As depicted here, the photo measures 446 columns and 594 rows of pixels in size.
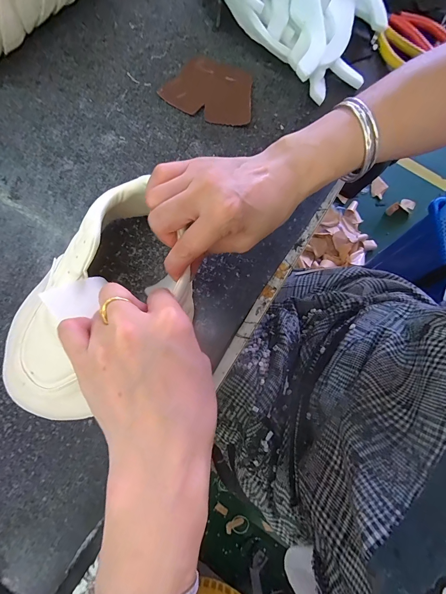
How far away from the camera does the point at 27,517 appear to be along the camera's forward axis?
244 mm

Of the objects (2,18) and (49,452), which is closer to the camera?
(49,452)

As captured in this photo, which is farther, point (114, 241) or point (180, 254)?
point (114, 241)

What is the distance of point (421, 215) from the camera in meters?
1.121

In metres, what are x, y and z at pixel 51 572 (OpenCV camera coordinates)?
(-0.140, 0.225, 0.238)

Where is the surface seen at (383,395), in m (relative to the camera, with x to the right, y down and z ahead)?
(0.139, 0.085, 0.251)

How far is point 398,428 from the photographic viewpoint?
22.4cm

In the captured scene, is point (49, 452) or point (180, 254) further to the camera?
point (49, 452)

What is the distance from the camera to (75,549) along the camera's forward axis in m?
0.242

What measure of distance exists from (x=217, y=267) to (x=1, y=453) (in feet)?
0.830

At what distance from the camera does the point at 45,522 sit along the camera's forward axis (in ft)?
0.801

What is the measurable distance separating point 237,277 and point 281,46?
25.7 centimetres

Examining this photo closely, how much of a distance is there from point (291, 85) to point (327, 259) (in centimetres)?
78.7

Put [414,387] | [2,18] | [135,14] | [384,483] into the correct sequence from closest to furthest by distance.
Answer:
1. [384,483]
2. [414,387]
3. [2,18]
4. [135,14]

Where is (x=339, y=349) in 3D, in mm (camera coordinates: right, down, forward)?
(132, 59, 329)

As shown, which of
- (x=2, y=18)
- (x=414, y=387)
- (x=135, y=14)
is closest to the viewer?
(x=414, y=387)

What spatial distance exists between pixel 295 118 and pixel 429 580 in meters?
0.388

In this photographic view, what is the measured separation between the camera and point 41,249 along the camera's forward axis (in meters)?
0.292

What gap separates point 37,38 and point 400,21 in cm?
44.0

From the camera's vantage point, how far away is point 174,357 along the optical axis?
6.10 inches

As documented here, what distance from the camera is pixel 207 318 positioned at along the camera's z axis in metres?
0.282

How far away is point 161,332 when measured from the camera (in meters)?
0.156
